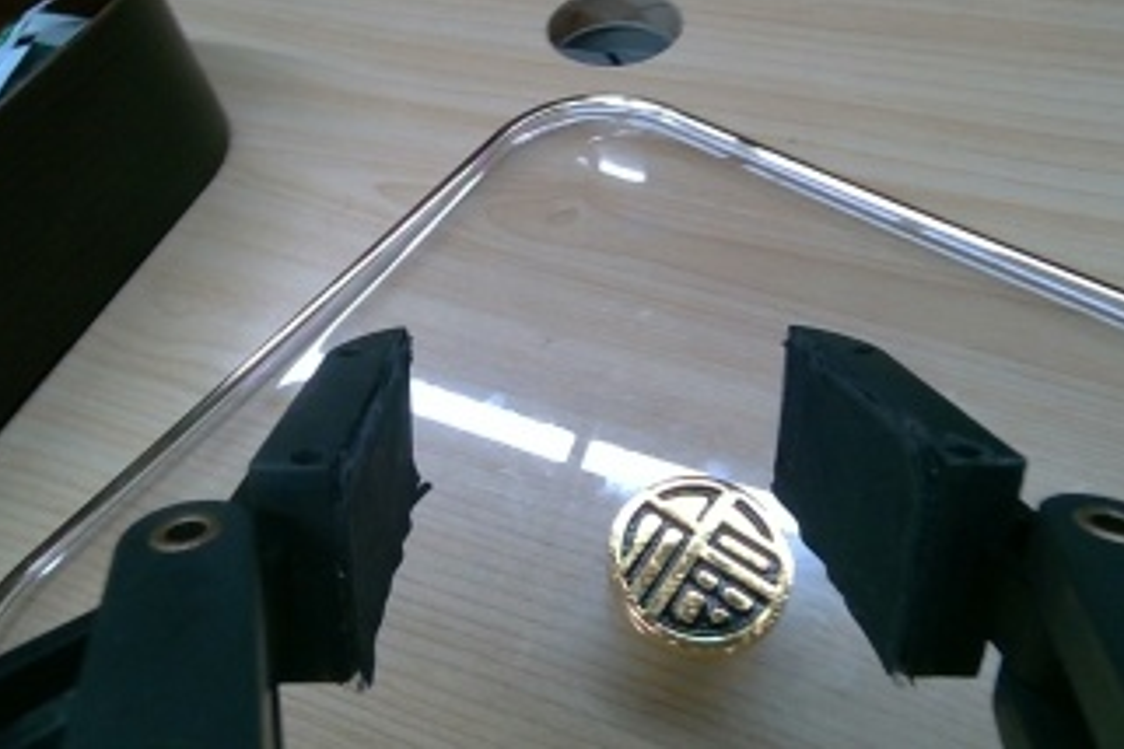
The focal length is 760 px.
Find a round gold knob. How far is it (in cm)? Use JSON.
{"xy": [698, 547], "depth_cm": 16.1}
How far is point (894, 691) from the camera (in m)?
0.149
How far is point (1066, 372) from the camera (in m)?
0.184
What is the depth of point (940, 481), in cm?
6.9
